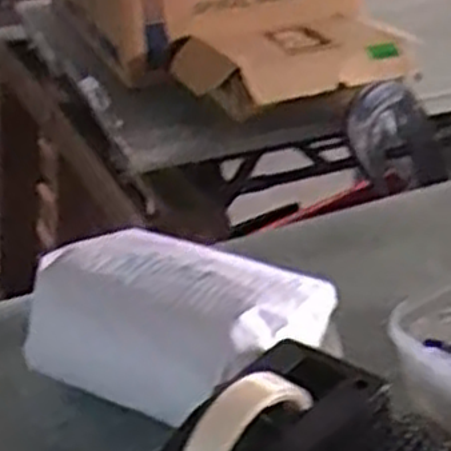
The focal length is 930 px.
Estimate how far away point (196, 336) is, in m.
0.58
